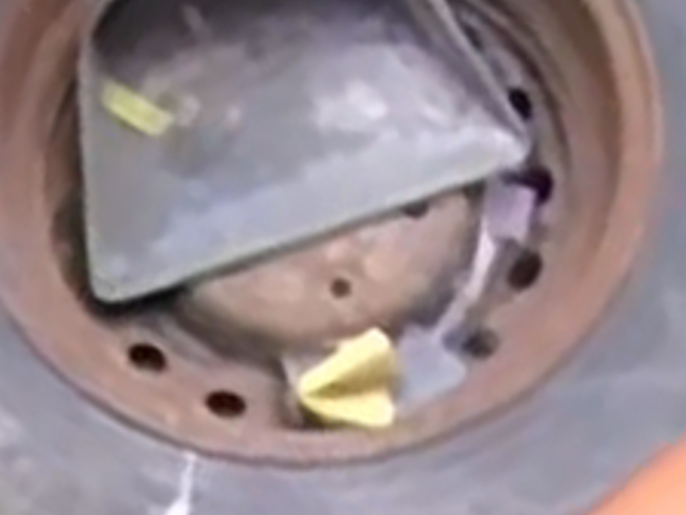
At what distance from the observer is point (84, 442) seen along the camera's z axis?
125.4 centimetres

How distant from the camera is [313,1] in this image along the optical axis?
1.44 meters

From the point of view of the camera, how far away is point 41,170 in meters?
1.37

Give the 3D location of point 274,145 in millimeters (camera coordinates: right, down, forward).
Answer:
(-41, -67, 1418)

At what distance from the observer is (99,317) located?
4.542 ft

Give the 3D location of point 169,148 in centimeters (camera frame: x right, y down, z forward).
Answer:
(-10.3, -6.5, 140.4)

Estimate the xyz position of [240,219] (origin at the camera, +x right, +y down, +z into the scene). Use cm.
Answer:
(-6.1, -2.3, 140.4)

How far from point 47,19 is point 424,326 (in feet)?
0.93

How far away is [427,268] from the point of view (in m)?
1.42

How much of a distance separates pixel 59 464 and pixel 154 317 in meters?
0.17

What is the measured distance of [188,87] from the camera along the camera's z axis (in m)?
1.42

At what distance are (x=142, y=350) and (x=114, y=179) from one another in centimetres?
10.2

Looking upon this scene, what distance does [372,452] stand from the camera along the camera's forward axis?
4.069ft

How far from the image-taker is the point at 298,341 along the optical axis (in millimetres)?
1407

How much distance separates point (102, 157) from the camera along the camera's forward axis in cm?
138.5
